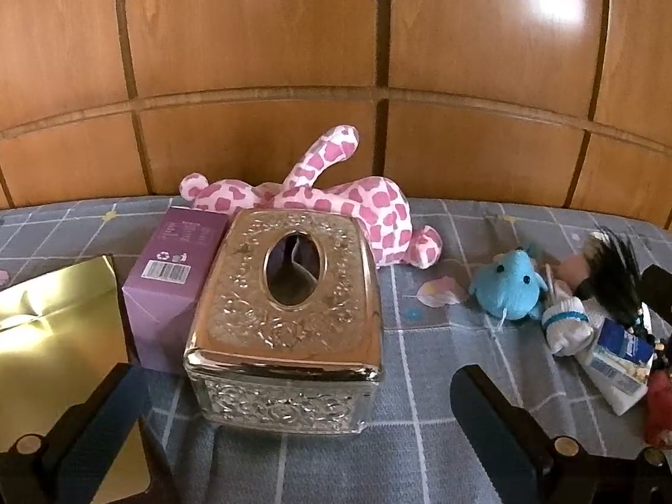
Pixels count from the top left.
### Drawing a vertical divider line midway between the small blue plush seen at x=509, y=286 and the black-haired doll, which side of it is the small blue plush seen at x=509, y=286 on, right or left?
left

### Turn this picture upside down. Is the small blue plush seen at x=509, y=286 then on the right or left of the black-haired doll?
right

